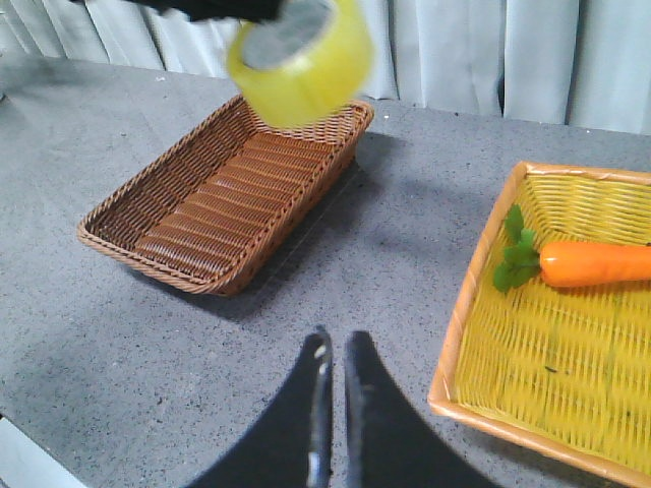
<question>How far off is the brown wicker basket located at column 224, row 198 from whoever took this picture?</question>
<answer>0.656 m</answer>
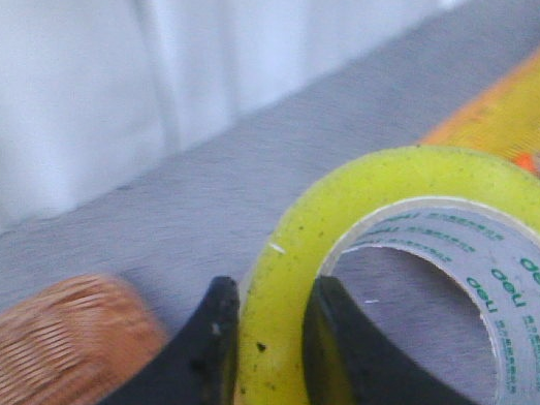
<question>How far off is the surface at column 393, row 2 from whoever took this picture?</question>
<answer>0.560 m</answer>
